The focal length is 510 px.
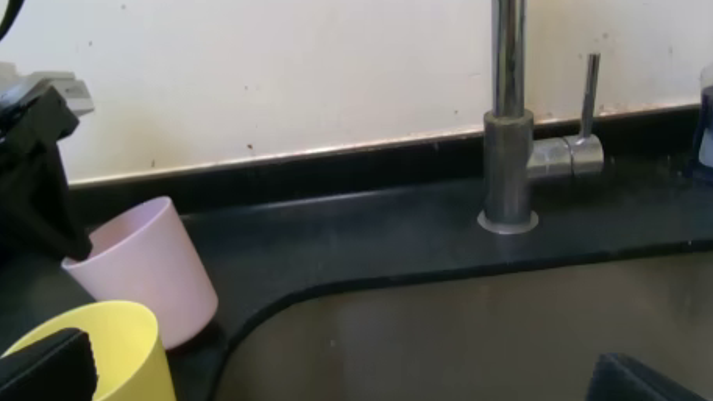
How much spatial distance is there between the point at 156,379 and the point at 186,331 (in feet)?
0.307

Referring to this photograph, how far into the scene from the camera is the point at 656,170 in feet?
1.602

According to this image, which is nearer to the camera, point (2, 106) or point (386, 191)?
point (2, 106)

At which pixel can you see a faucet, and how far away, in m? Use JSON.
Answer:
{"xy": [510, 61], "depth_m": 0.372}

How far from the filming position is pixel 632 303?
0.405 metres

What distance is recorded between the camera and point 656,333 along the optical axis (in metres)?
0.415

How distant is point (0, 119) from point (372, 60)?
1.013ft

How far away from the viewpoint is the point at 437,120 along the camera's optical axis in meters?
0.505

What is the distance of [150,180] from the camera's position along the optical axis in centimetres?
51.2

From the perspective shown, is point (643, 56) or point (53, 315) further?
point (643, 56)

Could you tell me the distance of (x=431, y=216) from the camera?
1.541 ft

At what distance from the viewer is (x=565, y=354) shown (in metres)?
0.425

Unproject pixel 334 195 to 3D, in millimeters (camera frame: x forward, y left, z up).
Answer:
(520, 22, 5)

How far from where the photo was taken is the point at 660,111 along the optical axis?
0.493 m

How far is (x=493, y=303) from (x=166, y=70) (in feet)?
1.185

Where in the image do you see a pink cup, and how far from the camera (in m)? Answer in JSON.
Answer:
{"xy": [148, 270], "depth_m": 0.305}

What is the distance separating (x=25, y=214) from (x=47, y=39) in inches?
10.79

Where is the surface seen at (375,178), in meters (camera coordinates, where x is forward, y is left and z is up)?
(0.513, -0.018, 0.022)

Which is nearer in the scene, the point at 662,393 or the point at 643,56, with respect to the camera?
the point at 662,393

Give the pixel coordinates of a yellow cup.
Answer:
(102, 372)
